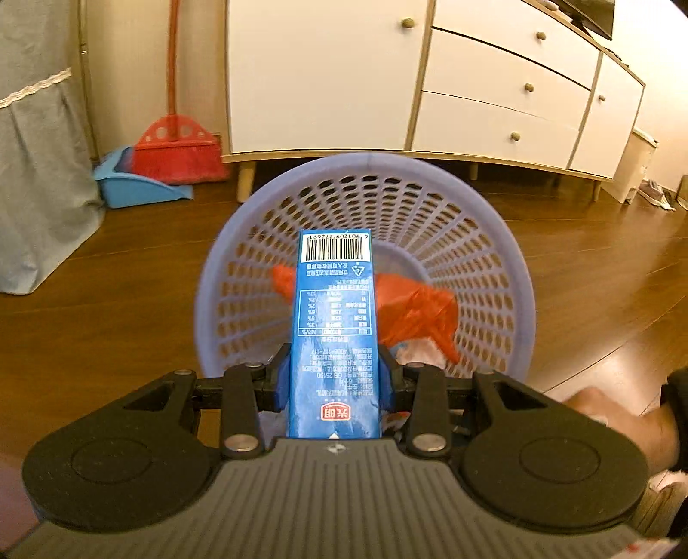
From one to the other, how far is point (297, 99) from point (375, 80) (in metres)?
0.154

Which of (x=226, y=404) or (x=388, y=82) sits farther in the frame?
(x=388, y=82)

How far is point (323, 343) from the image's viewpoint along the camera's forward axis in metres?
0.126

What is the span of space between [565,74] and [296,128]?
715mm

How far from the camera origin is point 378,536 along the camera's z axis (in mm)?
38

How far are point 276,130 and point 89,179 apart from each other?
1.431 feet

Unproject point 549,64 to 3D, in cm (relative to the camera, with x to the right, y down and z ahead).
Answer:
(51.7, -53.2, 54.4)

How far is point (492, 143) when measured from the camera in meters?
0.688

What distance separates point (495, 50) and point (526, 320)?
662 mm

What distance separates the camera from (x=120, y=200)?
0.621m

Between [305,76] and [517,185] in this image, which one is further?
[517,185]

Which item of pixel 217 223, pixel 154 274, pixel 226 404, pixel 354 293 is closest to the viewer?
pixel 226 404

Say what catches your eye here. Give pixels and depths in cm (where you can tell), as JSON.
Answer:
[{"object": "blue carton", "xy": [333, 327], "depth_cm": 12.9}, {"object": "basket", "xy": [241, 224]}]

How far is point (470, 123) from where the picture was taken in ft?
2.096

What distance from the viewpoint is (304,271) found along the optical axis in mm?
141

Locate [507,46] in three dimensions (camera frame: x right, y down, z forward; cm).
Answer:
(36.9, -51.5, 50.9)

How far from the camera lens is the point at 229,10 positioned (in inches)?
15.26

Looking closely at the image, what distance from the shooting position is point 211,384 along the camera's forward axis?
9.2 cm
